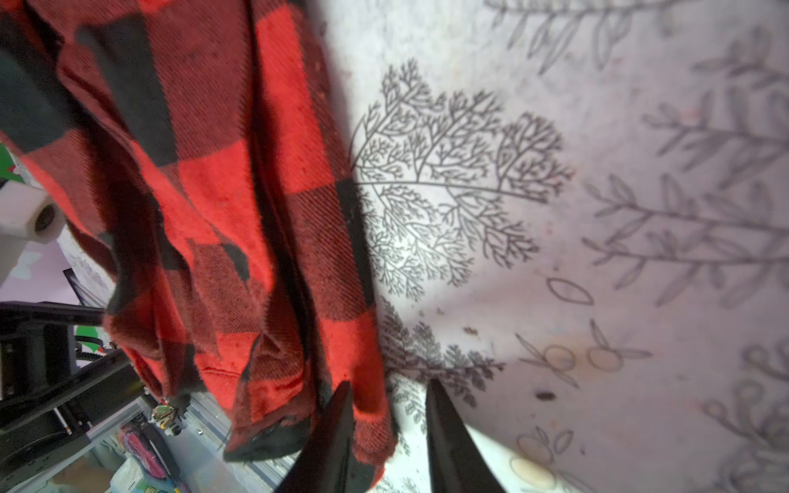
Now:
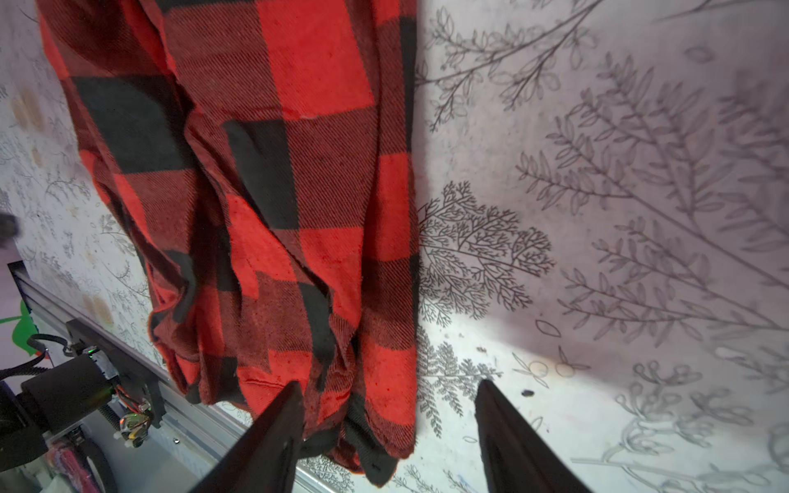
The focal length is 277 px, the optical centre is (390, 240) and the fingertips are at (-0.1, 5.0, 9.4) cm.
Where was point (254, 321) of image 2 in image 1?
[202, 301]
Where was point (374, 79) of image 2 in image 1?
out of view
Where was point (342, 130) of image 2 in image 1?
[205, 1]
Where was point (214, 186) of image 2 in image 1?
[120, 142]
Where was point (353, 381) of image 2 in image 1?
[305, 367]
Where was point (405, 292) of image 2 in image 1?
[336, 237]
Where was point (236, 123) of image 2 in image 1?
[85, 30]
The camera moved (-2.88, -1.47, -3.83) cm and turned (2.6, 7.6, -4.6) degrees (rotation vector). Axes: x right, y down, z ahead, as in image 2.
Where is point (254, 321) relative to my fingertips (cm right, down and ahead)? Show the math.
Match in image 1: (202, 301)
Lens distortion: small
Without the rotation = (202, 301) rotated by (-2.6, -7.6, 4.6) degrees = (135, 303)
Disparity in x = 135 - 254 = -119 px
Pixels from centre = 135 - 390 = -255 px
Depth = (focal length * move right - pixels from centre * move ahead) / disparity = (277 * (-2.88) - (-255) * (-3.83)) / (-119) = (-797.76 - 976.65) / (-119) = -1774.41 / (-119) = 14.9 cm
Right of the camera: about -7.4 cm
Down from the camera: about 4.1 cm
Offset = (right, down, depth) - fingertips = (-7.4, 4.1, 14.9) - (-0.1, 5.0, 9.4) = (-7.3, -0.9, 5.5) cm
Between the fingers? no
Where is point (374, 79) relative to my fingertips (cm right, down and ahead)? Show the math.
Match in image 1: out of view, so can't triangulate
Depth by eye: about 8.9 cm
Right of the camera: about -0.5 cm
Down from the camera: about -4.8 cm
Offset = (right, down, depth) - fingertips = (-0.5, -4.8, 8.9) - (-0.1, 5.0, 9.4) = (-0.4, -9.8, -0.5) cm
Between the fingers? no
